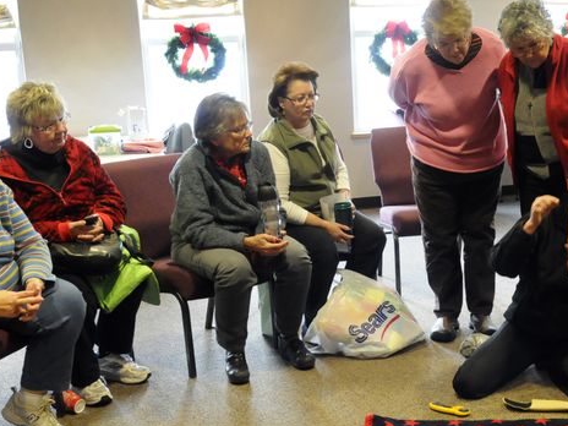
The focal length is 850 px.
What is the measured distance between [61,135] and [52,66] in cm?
334

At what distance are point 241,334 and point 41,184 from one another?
2.88ft

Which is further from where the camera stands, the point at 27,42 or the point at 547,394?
the point at 27,42

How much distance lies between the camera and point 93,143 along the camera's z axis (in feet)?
17.5

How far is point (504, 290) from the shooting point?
13.5 ft

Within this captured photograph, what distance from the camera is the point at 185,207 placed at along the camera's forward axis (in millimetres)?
3122

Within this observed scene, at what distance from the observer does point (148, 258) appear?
325 centimetres

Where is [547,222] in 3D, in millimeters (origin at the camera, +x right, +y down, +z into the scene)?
(877, 30, 2754)

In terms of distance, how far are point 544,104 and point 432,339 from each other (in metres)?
1.06

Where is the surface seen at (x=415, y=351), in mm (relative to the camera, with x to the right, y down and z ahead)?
(519, 549, 3303)

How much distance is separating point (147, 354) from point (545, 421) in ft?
5.44

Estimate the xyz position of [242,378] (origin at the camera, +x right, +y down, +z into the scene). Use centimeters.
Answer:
(-15, 60, 309)

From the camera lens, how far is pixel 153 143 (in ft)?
17.7

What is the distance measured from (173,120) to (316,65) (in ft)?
3.80

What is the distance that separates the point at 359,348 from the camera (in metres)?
3.26

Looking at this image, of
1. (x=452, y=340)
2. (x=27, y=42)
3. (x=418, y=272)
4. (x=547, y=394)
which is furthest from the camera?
(x=27, y=42)

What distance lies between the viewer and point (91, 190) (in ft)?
10.0

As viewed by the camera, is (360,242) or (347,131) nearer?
(360,242)

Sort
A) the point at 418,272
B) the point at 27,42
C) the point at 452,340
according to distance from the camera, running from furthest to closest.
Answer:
the point at 27,42
the point at 418,272
the point at 452,340

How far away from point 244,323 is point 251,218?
393mm

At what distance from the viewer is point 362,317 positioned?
129 inches

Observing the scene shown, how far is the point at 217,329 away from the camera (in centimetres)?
315

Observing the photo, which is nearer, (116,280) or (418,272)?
(116,280)
